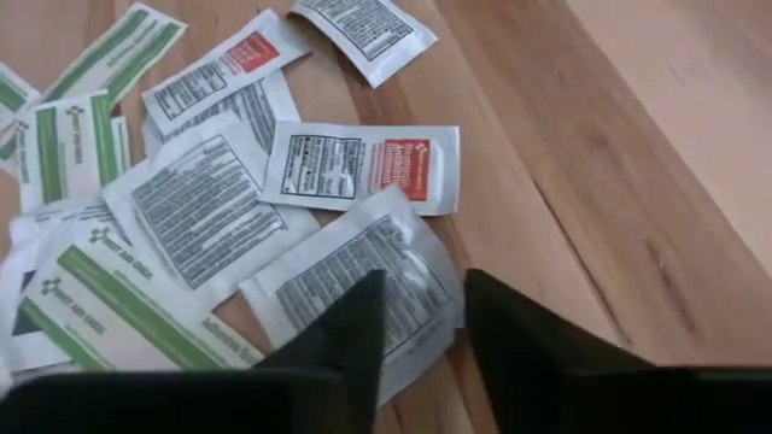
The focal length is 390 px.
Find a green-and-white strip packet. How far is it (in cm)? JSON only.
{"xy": [70, 152], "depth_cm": 14.4}
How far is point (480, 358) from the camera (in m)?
0.09
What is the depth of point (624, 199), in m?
0.11
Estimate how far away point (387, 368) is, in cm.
10.4
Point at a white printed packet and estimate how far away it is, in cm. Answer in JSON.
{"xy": [335, 162], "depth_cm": 12.8}
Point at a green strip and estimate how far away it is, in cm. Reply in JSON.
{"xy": [118, 297], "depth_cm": 11.9}
